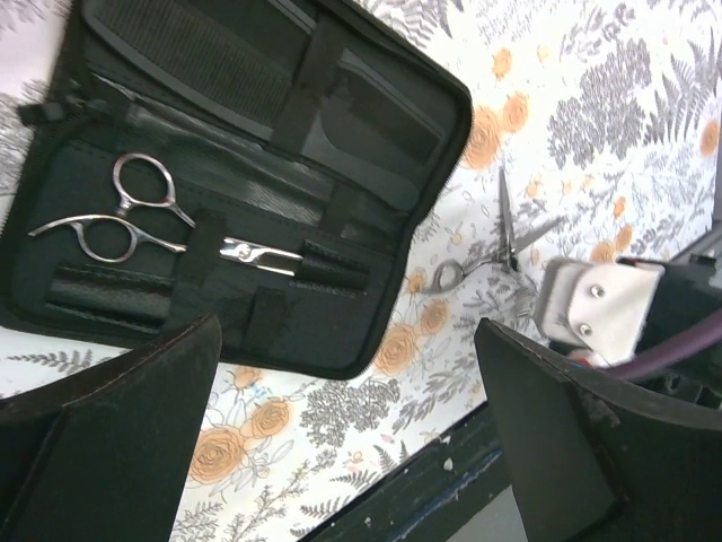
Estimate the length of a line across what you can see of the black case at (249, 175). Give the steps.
Physical size ≈ 22.2 cm
Opposite edges: (33, 143), (432, 203)
Size in pixels = √((432 − 33)² + (203 − 143)²) = 403 px
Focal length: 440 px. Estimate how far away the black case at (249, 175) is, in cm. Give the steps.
Distance = focal length × physical size ÷ size in pixels = 440 × 22.2 ÷ 403 = 24.2 cm
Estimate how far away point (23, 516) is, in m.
0.065
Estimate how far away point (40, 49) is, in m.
0.191
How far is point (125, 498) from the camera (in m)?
0.089
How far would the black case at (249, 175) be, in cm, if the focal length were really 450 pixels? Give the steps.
Distance = focal length × physical size ÷ size in pixels = 450 × 22.2 ÷ 403 = 24.8 cm
